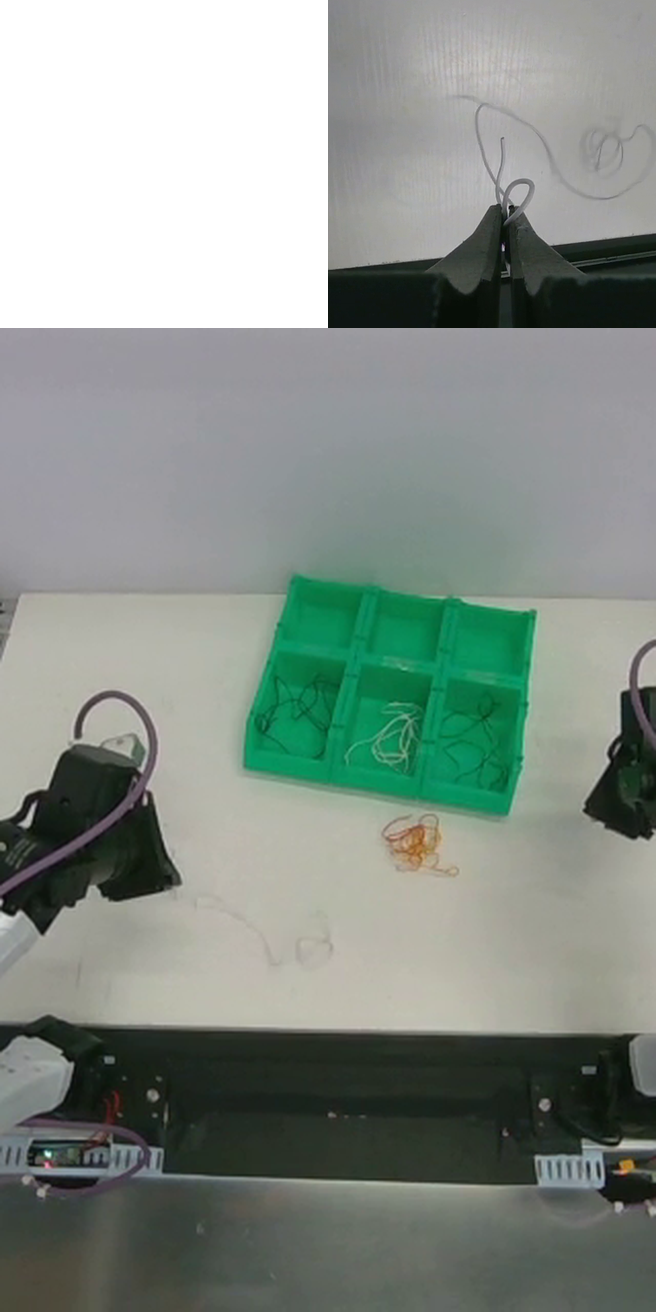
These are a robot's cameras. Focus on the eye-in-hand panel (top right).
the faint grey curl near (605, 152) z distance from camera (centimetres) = 33.4
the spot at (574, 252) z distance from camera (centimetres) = 36.4
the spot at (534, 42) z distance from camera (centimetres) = 28.1
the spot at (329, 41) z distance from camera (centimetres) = 24.2
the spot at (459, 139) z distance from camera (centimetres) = 28.9
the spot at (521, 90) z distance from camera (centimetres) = 29.0
